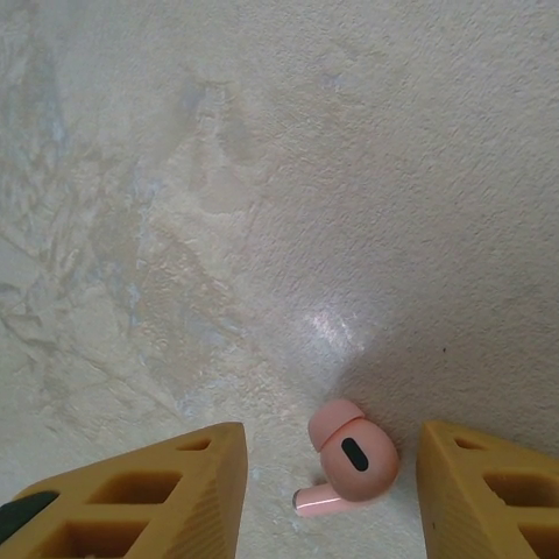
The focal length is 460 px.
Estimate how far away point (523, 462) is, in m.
0.07
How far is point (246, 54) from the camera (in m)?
0.11
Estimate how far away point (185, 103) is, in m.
0.12
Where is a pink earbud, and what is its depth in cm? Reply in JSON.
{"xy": [358, 453], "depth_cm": 9.0}
